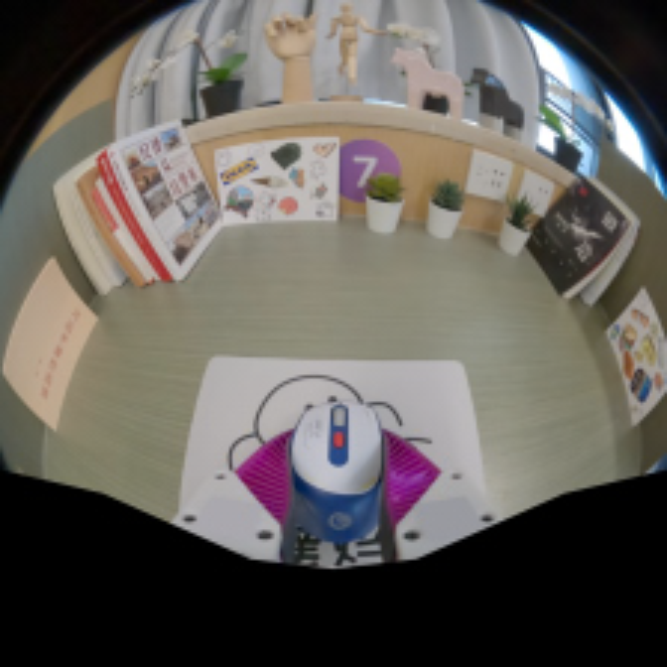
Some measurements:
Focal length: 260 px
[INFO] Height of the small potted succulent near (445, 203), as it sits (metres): 0.091
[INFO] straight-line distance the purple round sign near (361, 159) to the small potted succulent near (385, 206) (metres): 0.094
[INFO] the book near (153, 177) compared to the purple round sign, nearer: book
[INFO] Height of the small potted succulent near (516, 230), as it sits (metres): 0.105
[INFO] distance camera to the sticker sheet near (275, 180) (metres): 0.368
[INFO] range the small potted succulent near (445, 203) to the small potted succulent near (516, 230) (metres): 0.143
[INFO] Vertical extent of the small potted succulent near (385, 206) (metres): 0.090
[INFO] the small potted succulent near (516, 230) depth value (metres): 0.344
